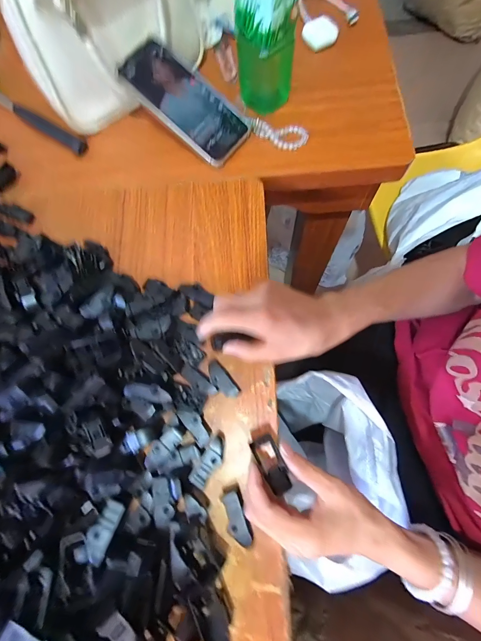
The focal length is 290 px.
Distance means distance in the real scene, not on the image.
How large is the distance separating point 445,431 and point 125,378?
335 mm

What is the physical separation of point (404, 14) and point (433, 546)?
1853mm

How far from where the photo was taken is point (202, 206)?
1.261 feet

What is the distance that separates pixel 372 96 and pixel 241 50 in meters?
0.188

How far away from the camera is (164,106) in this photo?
37.3 cm

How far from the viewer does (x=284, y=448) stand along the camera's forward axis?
0.839 ft

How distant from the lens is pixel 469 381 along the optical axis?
0.827 ft

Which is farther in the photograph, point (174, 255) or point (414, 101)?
point (414, 101)

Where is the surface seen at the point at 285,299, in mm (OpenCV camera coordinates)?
(43, -19, 272)

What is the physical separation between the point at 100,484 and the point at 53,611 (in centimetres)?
9.3

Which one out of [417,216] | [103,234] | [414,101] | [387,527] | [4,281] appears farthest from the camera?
[414,101]

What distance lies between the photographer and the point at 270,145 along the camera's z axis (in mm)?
404

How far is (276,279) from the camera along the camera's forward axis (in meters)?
0.997

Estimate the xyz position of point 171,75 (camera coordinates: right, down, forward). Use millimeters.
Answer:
(-89, -314, 385)

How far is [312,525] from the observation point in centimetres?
21.6

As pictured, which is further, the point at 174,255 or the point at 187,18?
the point at 187,18

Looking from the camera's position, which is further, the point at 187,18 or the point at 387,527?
the point at 187,18

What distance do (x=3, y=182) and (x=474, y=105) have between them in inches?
52.01

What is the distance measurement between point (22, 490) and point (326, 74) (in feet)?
2.041

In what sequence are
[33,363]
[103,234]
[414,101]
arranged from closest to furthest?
[33,363] → [103,234] → [414,101]

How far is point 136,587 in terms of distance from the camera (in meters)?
0.232

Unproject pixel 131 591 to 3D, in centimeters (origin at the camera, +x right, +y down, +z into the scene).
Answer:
(-9.0, 22.3, 22.9)

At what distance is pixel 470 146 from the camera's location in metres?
0.688
